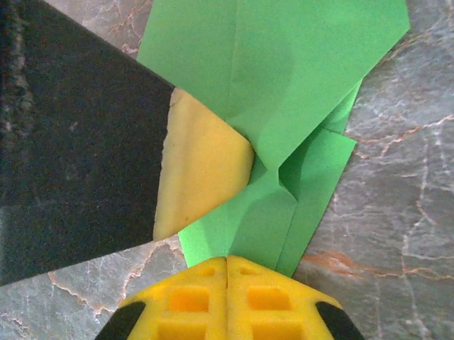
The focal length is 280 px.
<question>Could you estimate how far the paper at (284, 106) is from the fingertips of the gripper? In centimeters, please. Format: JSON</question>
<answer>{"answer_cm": 5.7}</answer>
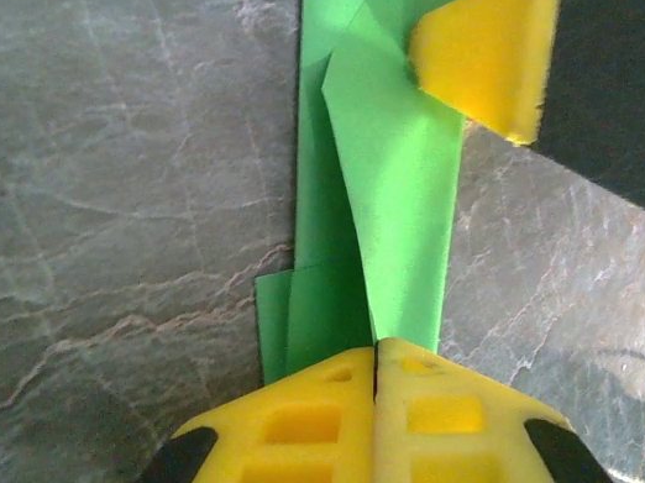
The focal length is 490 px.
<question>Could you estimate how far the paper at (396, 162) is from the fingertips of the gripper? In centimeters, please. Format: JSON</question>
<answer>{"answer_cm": 4.5}</answer>
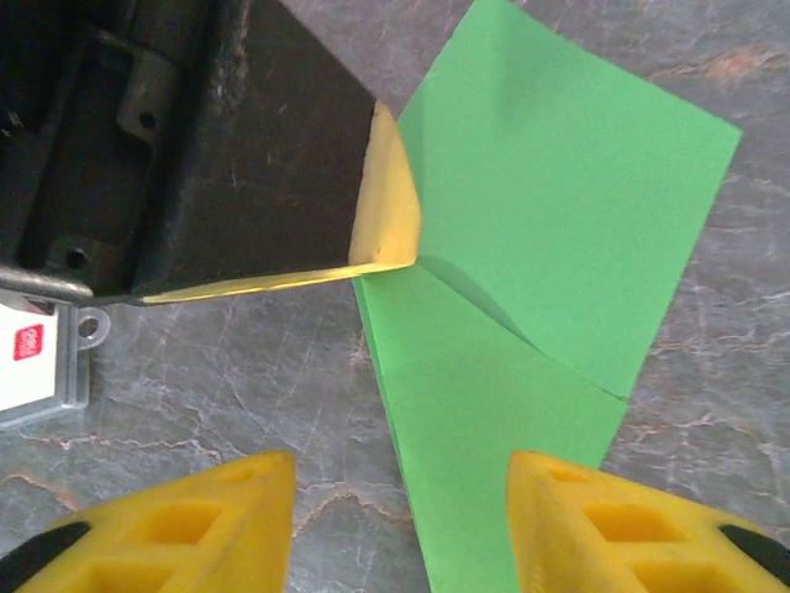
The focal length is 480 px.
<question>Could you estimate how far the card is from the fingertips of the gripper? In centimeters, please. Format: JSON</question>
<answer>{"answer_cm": 15.2}</answer>
